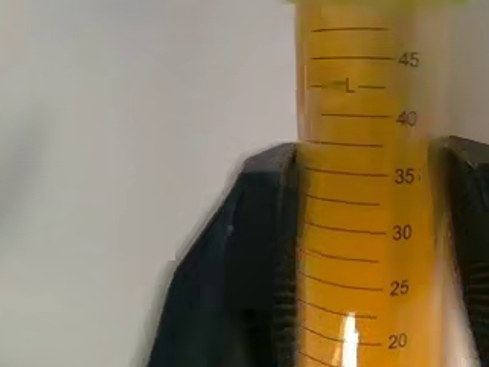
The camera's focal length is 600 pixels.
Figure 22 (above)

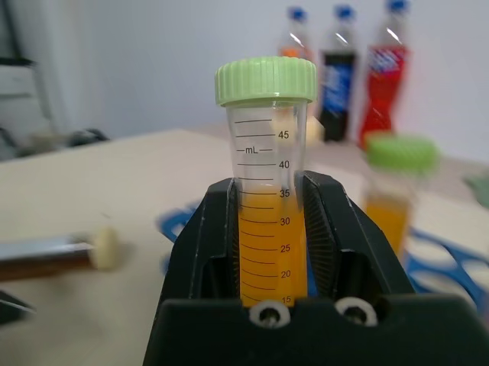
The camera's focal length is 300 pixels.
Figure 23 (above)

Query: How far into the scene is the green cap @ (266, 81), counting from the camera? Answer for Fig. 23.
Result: around 8.5 cm
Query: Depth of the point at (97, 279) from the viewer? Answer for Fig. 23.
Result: around 22.9 cm
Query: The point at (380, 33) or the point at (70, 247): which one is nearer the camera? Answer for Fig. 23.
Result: the point at (70, 247)
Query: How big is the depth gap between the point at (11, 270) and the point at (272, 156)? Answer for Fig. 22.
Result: around 12.9 cm
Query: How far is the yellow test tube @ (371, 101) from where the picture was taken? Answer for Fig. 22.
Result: around 9.6 cm
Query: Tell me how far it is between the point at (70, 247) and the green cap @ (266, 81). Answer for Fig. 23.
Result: around 20.2 cm
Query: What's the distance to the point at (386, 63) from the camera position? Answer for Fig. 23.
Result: around 49.2 cm
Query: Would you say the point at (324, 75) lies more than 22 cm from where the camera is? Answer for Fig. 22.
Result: no
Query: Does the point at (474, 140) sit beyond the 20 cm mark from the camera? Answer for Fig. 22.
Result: no
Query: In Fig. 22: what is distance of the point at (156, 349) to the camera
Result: around 6.9 cm
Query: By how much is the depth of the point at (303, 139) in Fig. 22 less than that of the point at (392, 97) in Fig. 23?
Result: 41.7 cm
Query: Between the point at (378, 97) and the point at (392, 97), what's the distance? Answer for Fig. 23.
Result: around 2.4 cm
